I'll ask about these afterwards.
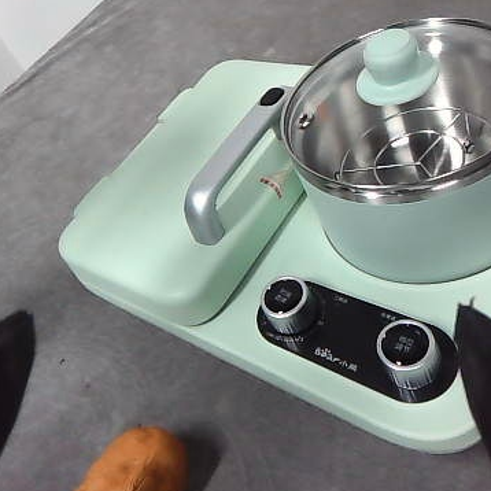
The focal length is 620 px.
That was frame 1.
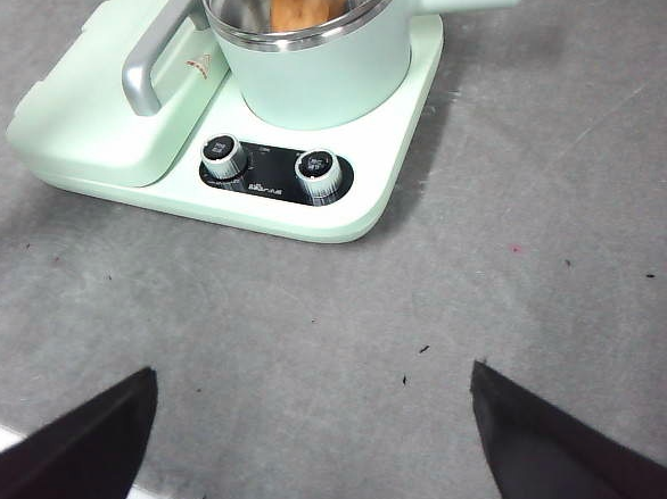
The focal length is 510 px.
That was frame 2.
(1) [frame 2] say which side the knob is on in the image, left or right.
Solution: Left
